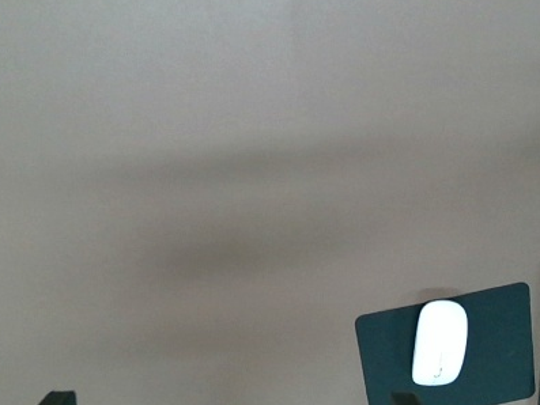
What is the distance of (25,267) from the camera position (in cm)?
57.5

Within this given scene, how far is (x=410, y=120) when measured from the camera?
548 mm

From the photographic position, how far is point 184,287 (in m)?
0.592

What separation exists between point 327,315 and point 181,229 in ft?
0.643

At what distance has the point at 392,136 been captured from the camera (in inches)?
21.77

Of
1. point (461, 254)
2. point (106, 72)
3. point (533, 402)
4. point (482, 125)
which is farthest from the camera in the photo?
point (533, 402)

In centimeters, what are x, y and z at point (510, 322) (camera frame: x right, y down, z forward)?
(28.5, 14.3, 62.3)

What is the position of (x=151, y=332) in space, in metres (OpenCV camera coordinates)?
(-0.137, 0.150, 0.607)

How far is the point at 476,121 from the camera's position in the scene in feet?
1.812

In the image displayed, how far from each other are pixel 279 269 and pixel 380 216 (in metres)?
0.126

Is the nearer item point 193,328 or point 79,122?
point 79,122

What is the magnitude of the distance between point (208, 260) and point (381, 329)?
0.218 m

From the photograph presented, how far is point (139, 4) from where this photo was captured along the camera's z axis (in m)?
0.503

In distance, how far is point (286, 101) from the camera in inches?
21.12

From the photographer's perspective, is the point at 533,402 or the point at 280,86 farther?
the point at 533,402

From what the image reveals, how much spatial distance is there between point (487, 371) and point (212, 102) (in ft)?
1.507

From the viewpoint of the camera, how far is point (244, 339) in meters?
0.615

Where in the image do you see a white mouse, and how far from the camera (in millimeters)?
[440,344], 607 millimeters
